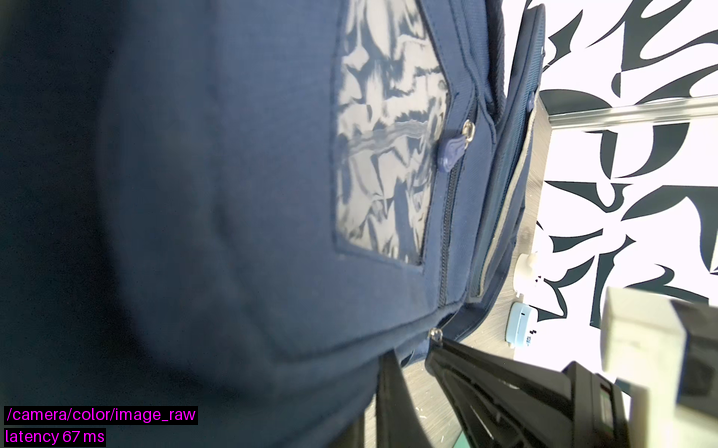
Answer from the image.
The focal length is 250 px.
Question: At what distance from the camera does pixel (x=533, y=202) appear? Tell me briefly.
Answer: Maybe 631 mm.

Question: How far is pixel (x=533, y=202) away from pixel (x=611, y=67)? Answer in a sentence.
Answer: It comes to 285 mm.

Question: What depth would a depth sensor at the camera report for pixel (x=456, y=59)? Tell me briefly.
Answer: Estimated at 117 mm.

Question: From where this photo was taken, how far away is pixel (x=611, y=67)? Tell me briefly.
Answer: About 492 mm from the camera.

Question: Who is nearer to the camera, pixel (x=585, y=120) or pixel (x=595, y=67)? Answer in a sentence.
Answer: That's pixel (x=595, y=67).

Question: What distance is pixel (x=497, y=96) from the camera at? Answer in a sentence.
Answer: It's about 157 mm away.

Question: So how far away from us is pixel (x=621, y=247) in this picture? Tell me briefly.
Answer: Approximately 585 mm.

